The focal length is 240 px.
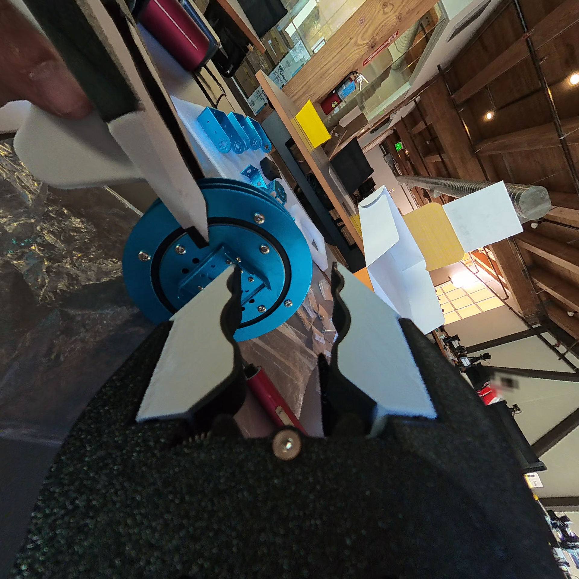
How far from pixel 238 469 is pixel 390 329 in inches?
2.51

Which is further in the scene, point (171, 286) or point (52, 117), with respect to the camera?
point (171, 286)

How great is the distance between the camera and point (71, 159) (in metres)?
0.101

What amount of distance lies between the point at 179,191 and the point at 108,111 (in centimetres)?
3.4

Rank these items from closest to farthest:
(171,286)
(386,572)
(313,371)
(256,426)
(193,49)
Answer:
(386,572) → (171,286) → (256,426) → (313,371) → (193,49)

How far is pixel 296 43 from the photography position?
327.9 centimetres

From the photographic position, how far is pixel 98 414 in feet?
0.201

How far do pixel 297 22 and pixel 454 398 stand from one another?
186.47 inches

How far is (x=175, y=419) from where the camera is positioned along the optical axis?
61mm

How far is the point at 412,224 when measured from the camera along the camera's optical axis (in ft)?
3.994

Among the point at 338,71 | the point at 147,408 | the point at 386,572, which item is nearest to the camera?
the point at 386,572

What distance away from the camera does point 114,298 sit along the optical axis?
0.165 m

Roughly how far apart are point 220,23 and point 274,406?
1936mm

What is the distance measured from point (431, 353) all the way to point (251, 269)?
0.113 m

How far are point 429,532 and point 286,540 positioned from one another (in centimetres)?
2.4

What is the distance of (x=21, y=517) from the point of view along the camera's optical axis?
0.099m

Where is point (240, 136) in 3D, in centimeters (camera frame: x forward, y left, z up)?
(45.3, 9.2, 28.6)

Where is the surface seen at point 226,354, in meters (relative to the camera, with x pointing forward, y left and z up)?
(0.077, 0.020, -0.021)

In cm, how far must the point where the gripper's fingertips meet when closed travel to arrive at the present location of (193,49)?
48.0

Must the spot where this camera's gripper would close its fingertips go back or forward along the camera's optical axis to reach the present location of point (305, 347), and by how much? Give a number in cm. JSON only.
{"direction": "forward", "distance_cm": 18.6}

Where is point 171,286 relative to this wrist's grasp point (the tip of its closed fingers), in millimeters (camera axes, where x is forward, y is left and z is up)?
(3, 75, -14)

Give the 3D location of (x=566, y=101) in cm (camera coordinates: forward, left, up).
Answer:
(326.5, -371.9, 252.3)

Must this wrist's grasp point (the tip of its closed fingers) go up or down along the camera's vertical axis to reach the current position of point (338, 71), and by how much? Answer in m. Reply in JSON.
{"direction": "up", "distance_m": 1.808}

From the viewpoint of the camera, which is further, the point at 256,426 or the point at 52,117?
the point at 256,426

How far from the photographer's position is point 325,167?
139.0cm

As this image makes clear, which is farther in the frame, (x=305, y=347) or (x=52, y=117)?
(x=305, y=347)

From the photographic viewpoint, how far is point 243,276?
0.161 meters
